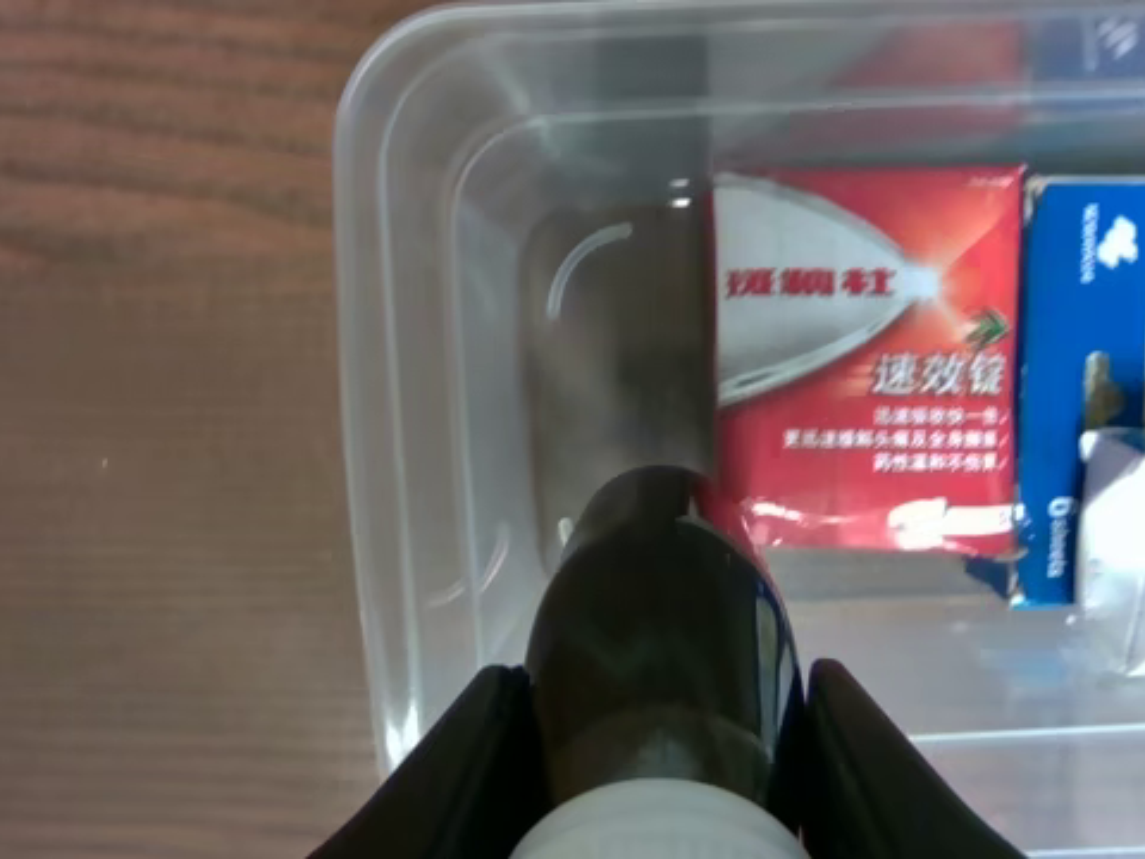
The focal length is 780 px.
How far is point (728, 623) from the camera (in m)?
0.087
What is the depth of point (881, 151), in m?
0.201
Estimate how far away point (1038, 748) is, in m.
0.217
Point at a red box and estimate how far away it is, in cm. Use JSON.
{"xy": [867, 254], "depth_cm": 16.8}
